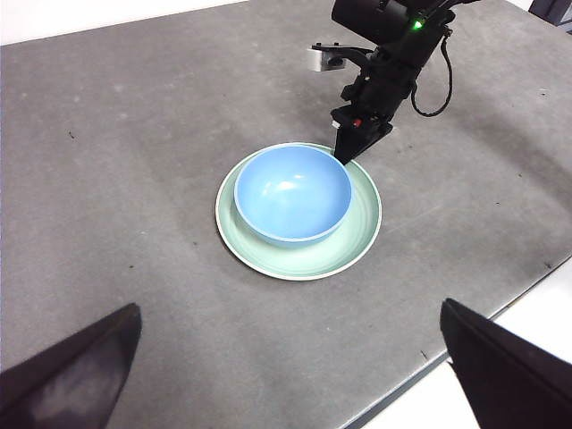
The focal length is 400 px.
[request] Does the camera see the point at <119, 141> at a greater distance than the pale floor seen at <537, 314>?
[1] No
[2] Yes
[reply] 2
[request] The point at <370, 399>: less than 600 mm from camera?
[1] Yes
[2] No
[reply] 1
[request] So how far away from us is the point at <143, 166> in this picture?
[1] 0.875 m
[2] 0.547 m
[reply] 2
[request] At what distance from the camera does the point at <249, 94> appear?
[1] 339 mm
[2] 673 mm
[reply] 2
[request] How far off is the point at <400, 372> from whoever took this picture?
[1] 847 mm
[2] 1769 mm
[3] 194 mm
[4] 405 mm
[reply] 4
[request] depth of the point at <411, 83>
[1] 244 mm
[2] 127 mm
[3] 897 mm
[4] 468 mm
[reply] 4
